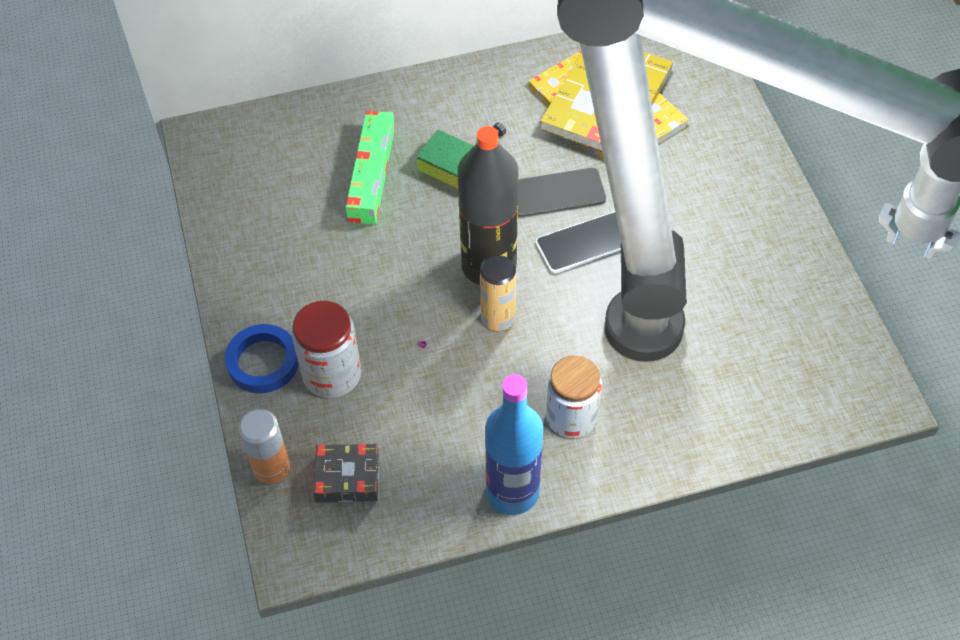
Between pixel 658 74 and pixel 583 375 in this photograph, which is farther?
pixel 658 74

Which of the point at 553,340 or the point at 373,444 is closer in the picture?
the point at 373,444

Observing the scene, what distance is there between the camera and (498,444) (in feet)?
5.535

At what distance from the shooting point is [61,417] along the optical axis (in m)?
2.770

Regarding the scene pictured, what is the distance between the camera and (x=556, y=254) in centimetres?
207.7

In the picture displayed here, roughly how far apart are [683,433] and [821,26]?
180.6 centimetres

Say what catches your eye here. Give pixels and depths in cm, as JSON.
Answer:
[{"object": "box", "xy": [370, 167], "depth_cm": 213.5}, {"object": "can", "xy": [498, 292], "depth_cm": 191.6}]

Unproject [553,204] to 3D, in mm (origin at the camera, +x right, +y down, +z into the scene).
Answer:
(119, -188, 2131)

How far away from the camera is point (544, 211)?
6.973ft

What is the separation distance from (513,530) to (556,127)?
710mm

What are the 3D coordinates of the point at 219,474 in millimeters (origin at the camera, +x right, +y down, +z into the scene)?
(-535, 317, 2693)

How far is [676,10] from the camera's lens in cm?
141.6

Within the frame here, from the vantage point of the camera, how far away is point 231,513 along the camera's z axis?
2645 mm

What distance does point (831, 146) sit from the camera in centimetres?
314.2

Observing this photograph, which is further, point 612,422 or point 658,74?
point 658,74

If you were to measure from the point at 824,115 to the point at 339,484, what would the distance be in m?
1.855

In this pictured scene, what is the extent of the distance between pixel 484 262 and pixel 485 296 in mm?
54

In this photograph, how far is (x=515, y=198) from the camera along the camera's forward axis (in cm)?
190.8
